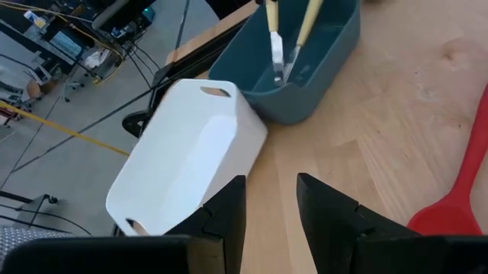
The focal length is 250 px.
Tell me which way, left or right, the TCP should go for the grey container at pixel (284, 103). right
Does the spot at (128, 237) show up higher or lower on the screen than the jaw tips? lower
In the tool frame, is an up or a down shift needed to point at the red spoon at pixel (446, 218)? down
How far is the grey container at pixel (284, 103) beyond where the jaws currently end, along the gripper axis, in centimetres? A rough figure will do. 19 centimetres
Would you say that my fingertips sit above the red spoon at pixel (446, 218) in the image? yes
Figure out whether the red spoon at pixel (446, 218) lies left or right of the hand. right
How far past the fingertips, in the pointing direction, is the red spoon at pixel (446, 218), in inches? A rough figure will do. 2 inches
